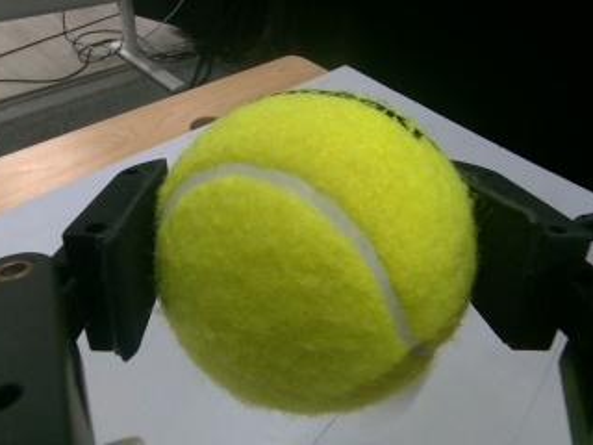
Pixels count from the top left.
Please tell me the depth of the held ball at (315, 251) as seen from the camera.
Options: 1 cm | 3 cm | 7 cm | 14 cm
7 cm
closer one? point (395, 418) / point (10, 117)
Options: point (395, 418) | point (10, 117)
point (395, 418)
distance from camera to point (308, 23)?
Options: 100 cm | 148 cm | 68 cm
148 cm
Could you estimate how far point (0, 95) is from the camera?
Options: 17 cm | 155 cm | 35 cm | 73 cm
155 cm
